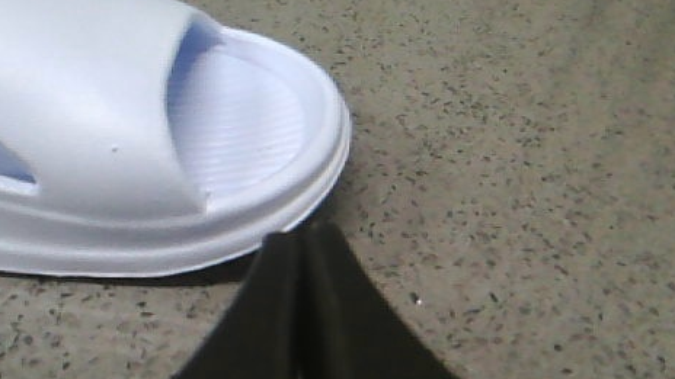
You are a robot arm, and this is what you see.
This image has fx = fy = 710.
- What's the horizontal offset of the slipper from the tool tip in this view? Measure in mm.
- For the slipper: 58 mm to the left.
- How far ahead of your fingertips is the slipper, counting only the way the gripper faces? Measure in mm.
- Around 50 mm forward.
